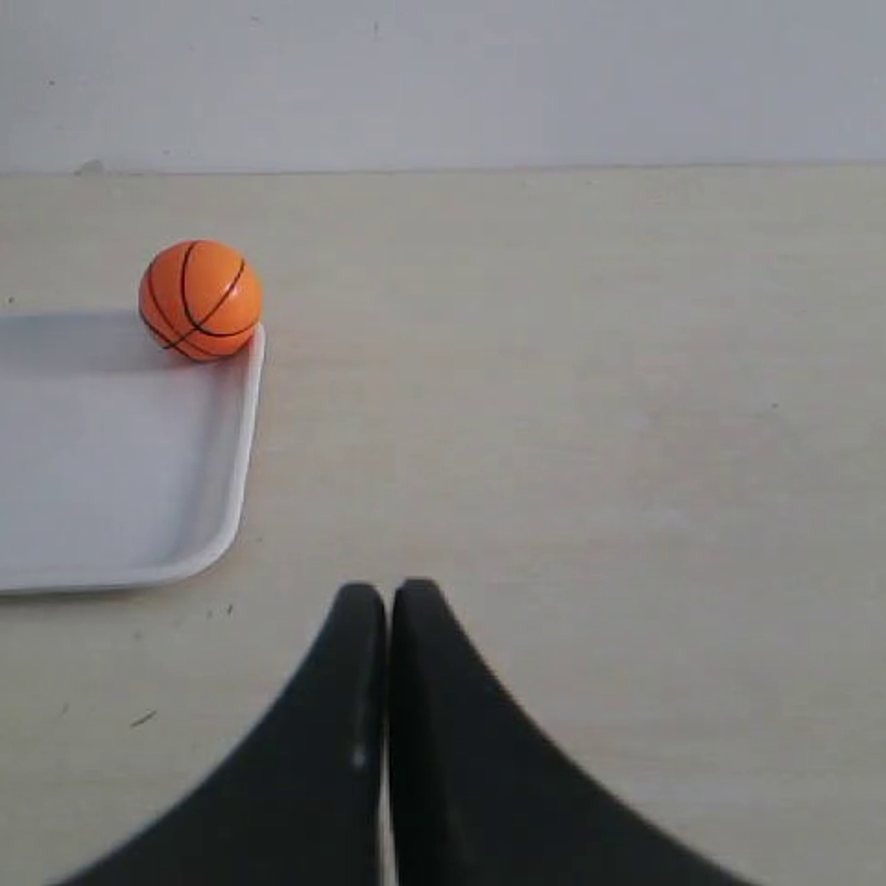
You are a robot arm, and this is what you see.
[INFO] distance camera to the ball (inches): 17
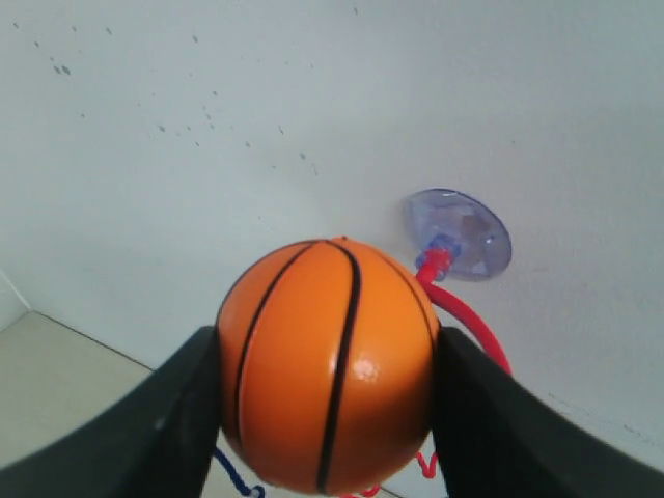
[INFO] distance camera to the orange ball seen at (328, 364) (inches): 4
